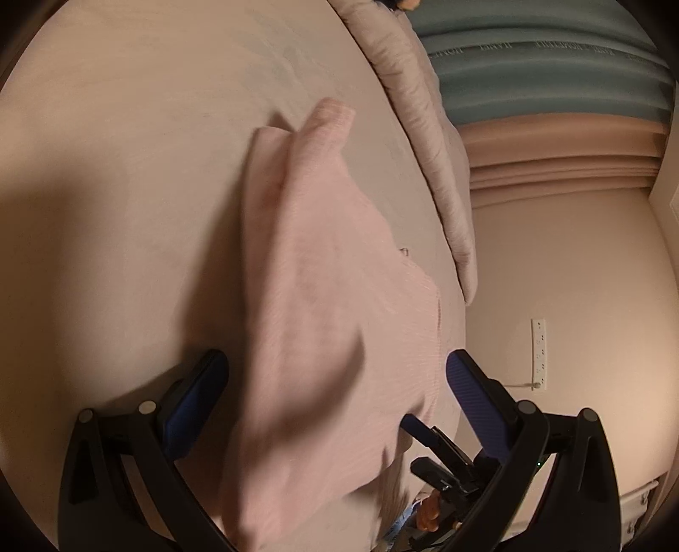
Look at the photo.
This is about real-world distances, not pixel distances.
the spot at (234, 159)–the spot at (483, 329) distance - 137 centimeters
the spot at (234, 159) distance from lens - 11 centimeters
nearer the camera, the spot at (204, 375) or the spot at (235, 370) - the spot at (204, 375)
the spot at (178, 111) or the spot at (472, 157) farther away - the spot at (472, 157)
